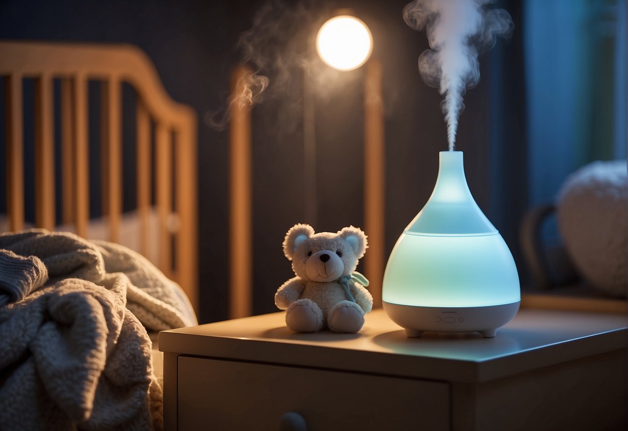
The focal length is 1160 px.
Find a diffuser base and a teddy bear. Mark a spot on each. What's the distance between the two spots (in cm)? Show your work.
Diffuser base: at (451, 318), depth ≈ 137.5 cm
Teddy bear: at (324, 280), depth ≈ 147.0 cm
Offset across the image ≈ 15.5 cm
Depth offset = 147.0 − 137.5 = 9.5 cm
Total distance = √(offset across the image² + depth offset²) = √(15.5² + 9.5²) = 18.2 cm
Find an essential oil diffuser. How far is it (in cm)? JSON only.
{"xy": [451, 265], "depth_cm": 137.6}
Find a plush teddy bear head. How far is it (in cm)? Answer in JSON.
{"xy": [324, 252], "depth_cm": 146.7}
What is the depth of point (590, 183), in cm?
190.7
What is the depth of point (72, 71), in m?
2.168
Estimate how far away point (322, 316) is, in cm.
145.2
